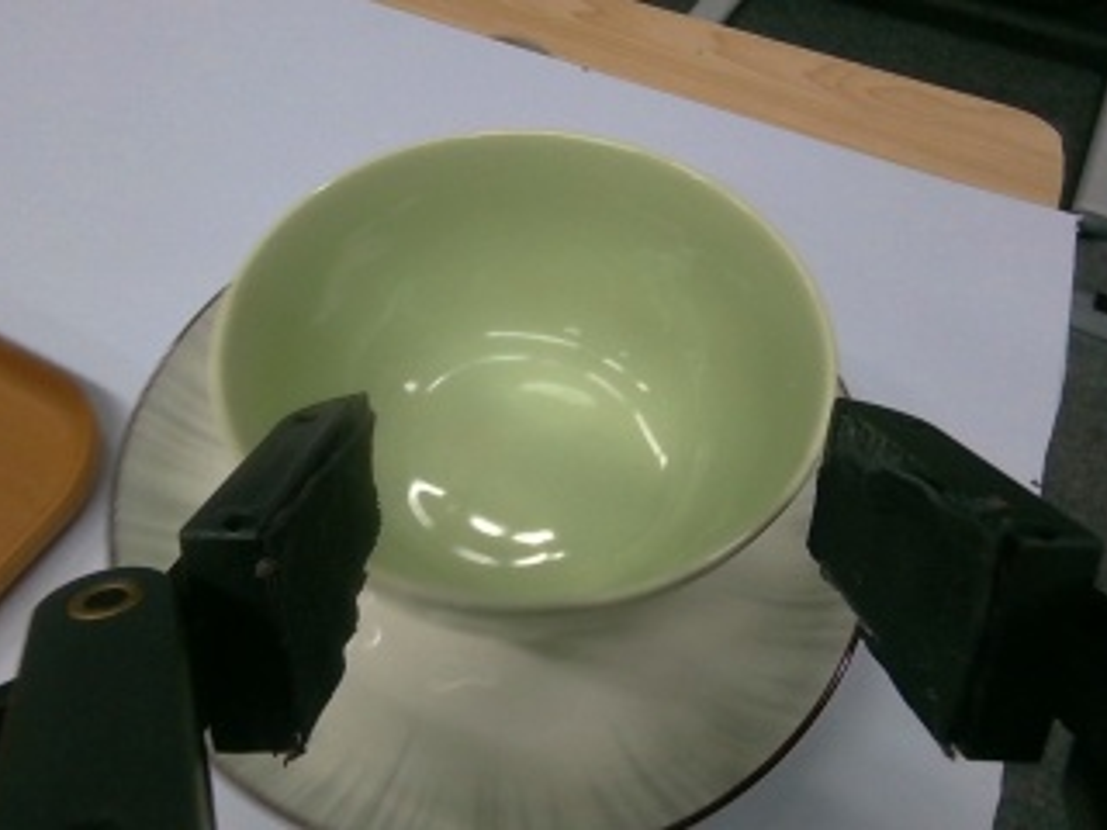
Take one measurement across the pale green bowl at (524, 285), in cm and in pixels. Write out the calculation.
True size: about 12.0 cm
Edge pixels: (216, 371), (835, 371)
Apparent size = 835 - 216 = 619 px
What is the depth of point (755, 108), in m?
0.345
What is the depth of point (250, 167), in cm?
28.8
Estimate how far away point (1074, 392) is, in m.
0.976
